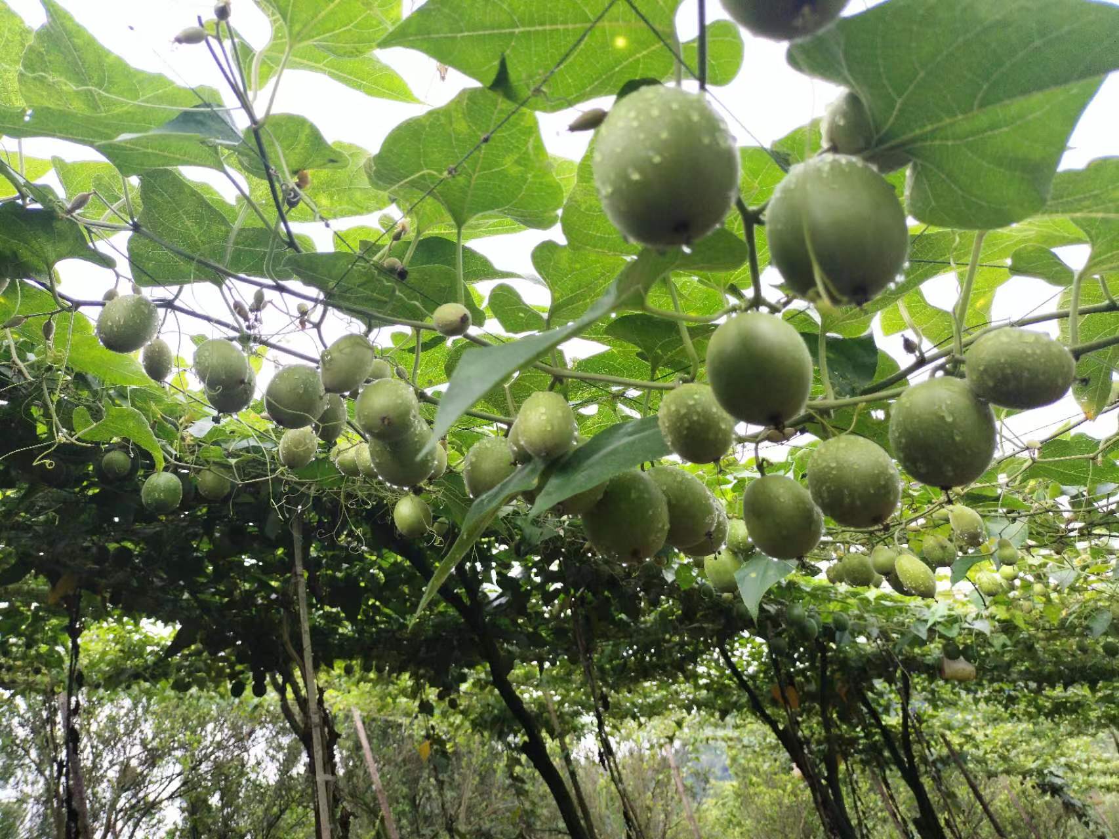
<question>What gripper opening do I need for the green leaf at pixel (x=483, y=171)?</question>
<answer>103 millimeters</answer>
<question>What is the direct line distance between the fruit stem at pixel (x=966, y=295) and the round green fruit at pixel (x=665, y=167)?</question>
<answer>212 millimeters</answer>
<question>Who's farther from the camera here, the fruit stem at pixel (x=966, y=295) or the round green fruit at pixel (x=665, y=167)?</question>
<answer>the fruit stem</answer>
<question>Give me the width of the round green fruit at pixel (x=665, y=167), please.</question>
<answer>51 millimeters</answer>
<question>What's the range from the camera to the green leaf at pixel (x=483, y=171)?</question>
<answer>542 millimeters</answer>
